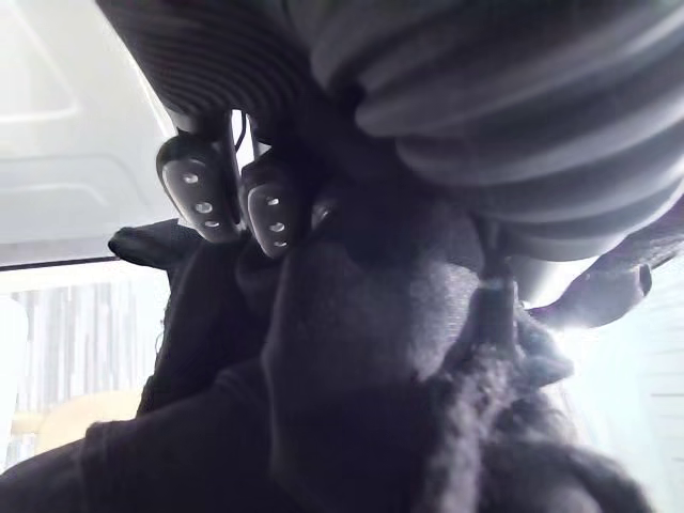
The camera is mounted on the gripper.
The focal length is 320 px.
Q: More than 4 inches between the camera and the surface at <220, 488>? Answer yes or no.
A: No.
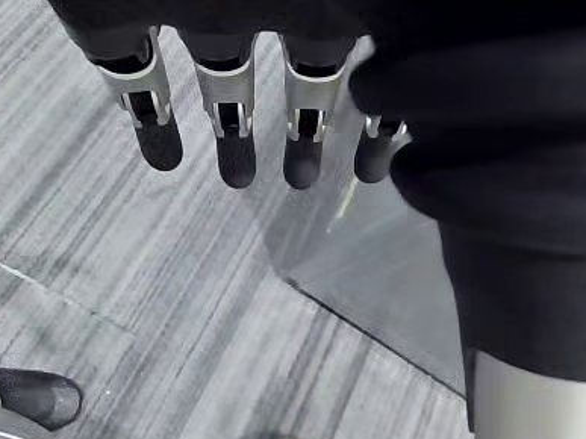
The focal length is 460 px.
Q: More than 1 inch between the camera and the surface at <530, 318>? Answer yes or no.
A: Yes.
